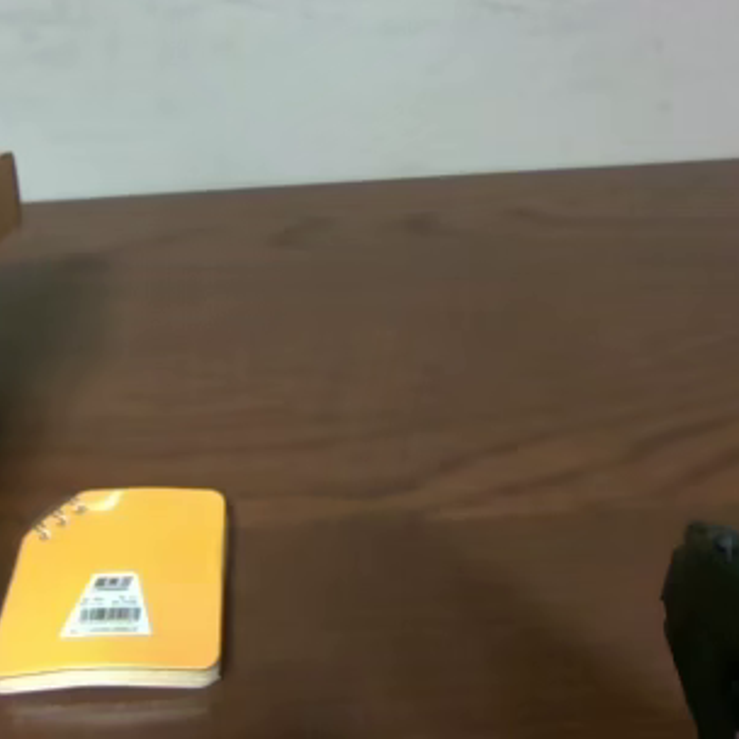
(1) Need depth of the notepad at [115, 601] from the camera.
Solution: 28.1 cm
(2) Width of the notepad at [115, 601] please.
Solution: 7.9 cm
